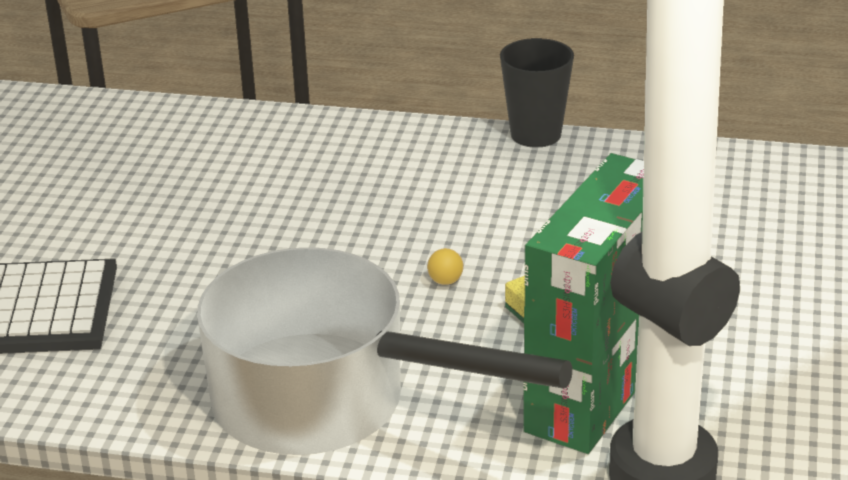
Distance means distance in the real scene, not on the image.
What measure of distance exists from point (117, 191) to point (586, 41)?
2208 millimetres

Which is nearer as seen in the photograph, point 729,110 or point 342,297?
point 342,297

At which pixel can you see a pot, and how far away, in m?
(320, 325), 1.541 m

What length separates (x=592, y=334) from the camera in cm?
133.6

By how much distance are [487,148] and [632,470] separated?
566mm

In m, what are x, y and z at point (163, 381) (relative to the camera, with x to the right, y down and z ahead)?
(-0.229, 0.125, 1.501)

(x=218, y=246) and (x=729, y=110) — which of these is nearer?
(x=218, y=246)

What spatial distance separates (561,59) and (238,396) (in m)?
0.604

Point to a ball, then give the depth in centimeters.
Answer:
[445,266], 159.0 centimeters

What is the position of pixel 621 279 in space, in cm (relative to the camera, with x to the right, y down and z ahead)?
(14.7, 2.9, 127.0)

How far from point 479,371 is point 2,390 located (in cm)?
44.2

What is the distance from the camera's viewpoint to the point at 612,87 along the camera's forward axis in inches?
143.66

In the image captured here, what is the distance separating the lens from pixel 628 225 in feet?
4.406

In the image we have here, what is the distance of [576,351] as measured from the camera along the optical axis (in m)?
1.353

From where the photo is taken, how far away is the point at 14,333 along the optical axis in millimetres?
1538

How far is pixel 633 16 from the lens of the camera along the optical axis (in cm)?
392.8

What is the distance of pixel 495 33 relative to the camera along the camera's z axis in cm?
387.5

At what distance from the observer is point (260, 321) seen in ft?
5.000
